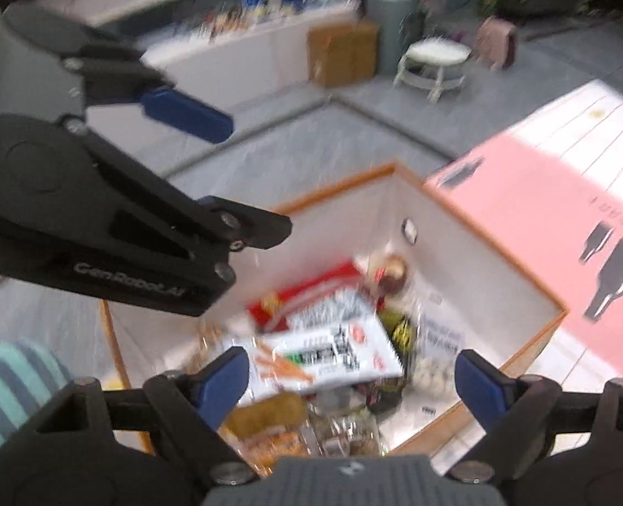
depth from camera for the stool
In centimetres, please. 143 cm
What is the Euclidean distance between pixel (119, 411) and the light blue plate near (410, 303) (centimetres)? No light blue plate in this image
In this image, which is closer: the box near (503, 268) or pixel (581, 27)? The box near (503, 268)
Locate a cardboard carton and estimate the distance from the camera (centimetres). (343, 53), 154 cm
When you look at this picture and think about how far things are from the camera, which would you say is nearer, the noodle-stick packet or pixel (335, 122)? The noodle-stick packet
